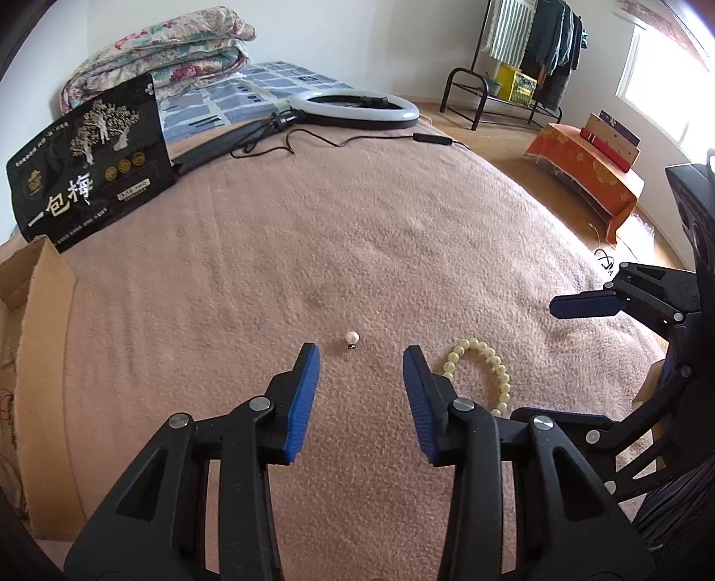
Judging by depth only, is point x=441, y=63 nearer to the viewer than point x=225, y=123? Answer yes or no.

no

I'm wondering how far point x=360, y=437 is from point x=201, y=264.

About 17.7 centimeters apart.

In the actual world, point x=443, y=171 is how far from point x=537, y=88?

Estimated: 232.6 centimeters.

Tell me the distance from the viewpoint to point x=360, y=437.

I'd say 13.9 centimeters.

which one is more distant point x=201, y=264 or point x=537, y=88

The farther one is point x=537, y=88.

